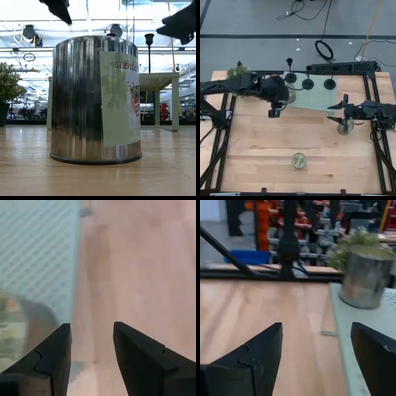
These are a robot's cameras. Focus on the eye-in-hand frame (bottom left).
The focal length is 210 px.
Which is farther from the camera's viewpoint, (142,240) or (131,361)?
(142,240)

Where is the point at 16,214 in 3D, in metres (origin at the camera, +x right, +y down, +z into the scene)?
(-0.110, -0.112, 0.261)

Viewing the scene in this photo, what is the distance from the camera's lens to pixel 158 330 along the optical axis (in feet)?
1.168

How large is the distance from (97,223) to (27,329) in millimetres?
307

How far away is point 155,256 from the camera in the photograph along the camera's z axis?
0.380 meters

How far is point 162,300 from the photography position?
0.365 metres

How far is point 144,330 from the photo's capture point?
0.358 meters

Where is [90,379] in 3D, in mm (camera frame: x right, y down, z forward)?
(-14, 137, 348)

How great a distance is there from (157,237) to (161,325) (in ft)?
0.525

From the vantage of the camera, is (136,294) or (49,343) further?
(136,294)

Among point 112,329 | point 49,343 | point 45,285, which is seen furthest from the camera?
point 112,329

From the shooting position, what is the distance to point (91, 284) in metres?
0.378

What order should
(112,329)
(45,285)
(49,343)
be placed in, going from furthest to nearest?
(112,329) > (45,285) > (49,343)

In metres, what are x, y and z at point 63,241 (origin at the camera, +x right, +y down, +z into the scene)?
(-0.043, -0.070, 0.249)

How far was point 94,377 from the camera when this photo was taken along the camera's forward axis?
0.348m

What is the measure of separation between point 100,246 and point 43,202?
153mm

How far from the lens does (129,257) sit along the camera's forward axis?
38.3cm

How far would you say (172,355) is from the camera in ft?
0.238

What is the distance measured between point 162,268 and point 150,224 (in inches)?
3.44

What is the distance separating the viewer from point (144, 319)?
36.1 centimetres

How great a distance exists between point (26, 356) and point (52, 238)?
20.9 cm

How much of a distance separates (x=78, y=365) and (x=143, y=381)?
0.969 feet
